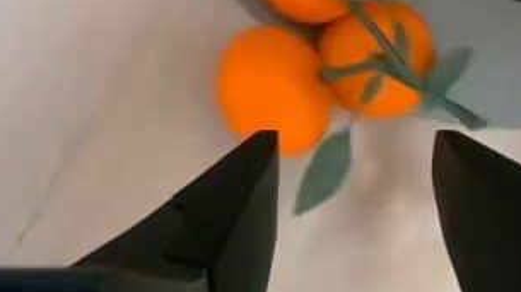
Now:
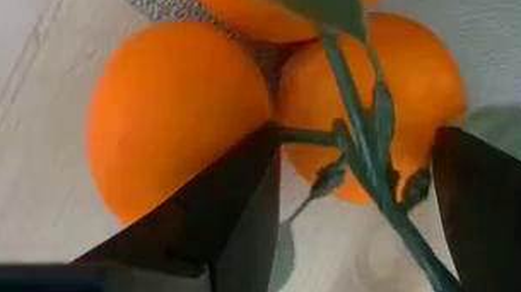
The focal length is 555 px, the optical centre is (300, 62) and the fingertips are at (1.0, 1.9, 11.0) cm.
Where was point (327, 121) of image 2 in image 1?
[361, 56]
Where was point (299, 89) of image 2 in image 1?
[336, 45]
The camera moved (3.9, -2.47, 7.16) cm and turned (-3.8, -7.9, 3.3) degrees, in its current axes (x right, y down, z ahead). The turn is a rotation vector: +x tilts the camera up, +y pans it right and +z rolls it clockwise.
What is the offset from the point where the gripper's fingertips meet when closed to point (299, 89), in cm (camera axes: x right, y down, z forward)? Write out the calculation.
Match in image 1: (336, 45)
Lens distortion: small
With the camera's turn undone = (336, 45) rotated by (3.8, 7.9, -3.3) degrees = (412, 3)
Shift in x = 412 - 299 = 113 px
Pixels from centre = 412 - 300 = 112 px
Depth = (focal length × move right - pixels from centre × move ahead) / shift = (555 × 3.9 - 112 × 7.16) / 113 = (2164.5 - 801.92) / 113 = 1362.58 / 113 = 12.1 cm
Right of the camera = (x - centre x) × depth / focal length = (299 - 300) × 12.1 / 555 = 0.0 cm
Down from the camera = (y - centre y) × depth / focal length = (89 - 62) × 12.1 / 555 = 0.6 cm
Offset = (right, down, depth) - fingertips = (0.0, 0.6, 12.1) - (1.0, 1.9, 11.0) = (-1.0, -1.3, 1.1) cm
Between the fingers? maybe
